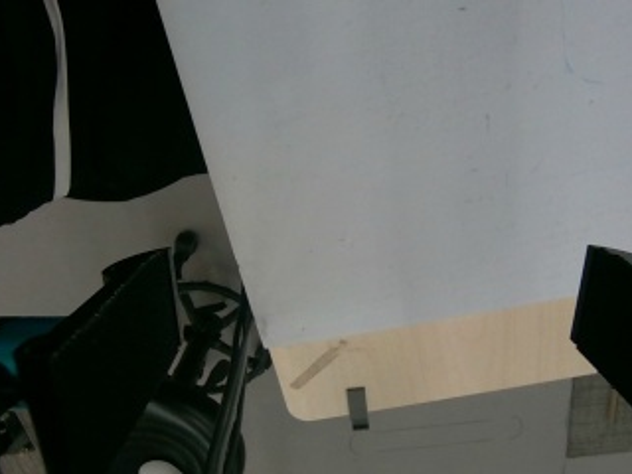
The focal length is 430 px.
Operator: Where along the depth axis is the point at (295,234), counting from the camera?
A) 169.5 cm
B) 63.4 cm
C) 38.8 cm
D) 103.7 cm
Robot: C) 38.8 cm
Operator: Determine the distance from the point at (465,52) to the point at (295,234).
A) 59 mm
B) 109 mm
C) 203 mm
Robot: C) 203 mm
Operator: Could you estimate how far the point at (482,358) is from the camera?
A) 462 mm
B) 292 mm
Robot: A) 462 mm
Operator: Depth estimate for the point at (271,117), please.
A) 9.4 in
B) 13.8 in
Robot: B) 13.8 in
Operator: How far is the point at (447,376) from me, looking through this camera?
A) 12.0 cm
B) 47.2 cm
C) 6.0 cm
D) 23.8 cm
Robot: B) 47.2 cm
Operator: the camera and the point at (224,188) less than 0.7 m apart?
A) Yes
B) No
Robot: A) Yes
